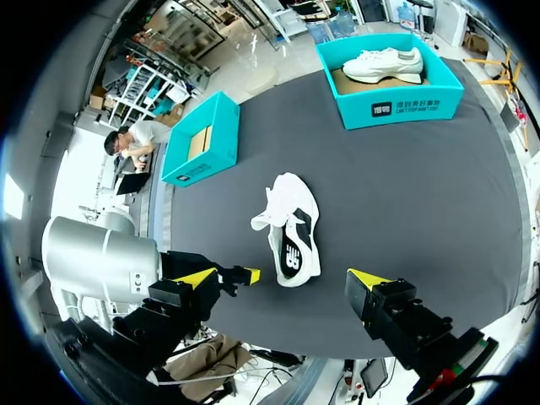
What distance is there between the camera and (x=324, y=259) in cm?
43.2

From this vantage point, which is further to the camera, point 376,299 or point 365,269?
point 365,269

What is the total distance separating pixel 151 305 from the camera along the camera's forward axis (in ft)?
0.193

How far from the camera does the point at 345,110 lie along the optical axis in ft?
1.213

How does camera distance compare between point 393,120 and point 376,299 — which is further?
point 393,120

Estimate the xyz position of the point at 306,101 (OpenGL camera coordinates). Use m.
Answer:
(0.081, 0.368, -0.533)

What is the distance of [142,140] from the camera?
1173 mm

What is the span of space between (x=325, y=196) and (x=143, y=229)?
1330 millimetres

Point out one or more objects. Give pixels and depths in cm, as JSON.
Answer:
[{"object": "shoe", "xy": [290, 227], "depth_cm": 39.2}]

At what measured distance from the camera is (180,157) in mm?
773

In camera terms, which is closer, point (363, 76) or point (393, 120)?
point (393, 120)

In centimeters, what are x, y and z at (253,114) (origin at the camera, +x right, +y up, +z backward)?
(-12.1, 37.8, -64.1)

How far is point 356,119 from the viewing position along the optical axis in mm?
400

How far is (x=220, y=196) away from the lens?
25.22 inches

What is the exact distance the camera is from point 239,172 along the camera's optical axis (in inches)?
24.23

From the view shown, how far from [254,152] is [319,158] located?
0.788ft

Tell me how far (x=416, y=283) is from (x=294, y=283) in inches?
12.04

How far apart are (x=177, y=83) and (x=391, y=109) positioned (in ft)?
11.855
